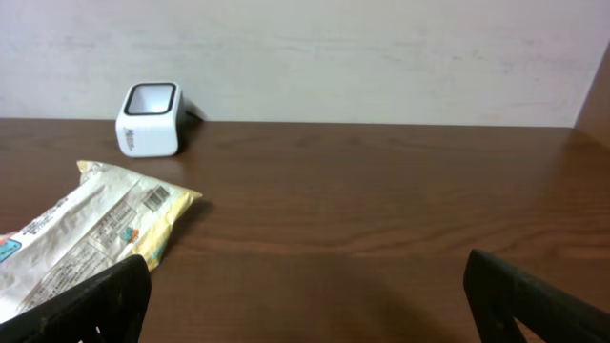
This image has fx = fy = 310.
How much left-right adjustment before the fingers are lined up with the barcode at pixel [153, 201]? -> 140 mm left
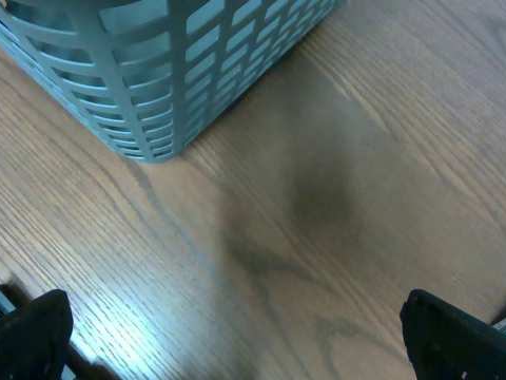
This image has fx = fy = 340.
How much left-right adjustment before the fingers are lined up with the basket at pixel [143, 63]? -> 41 mm left
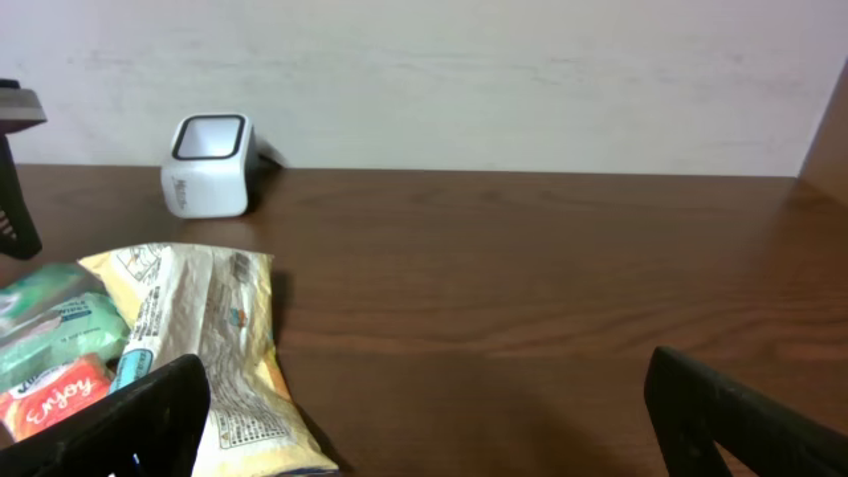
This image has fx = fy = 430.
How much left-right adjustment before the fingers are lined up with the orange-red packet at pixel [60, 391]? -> 198 mm left
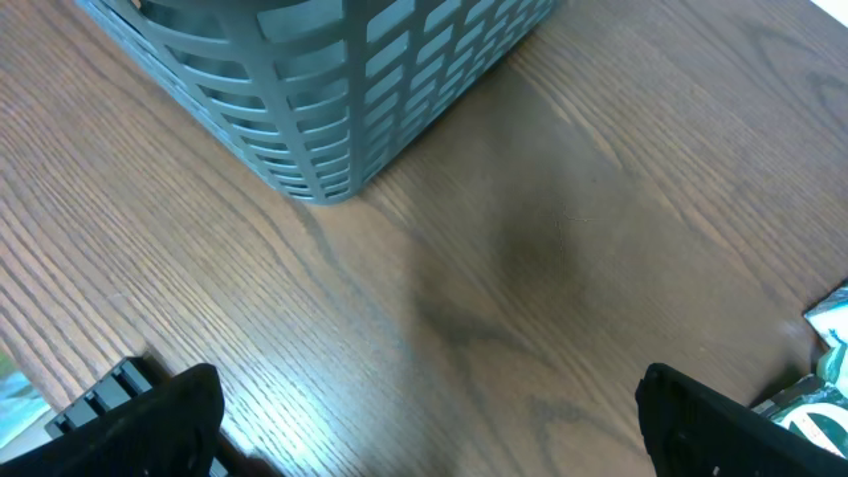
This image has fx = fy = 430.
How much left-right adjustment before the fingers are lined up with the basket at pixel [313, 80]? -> 41 mm left
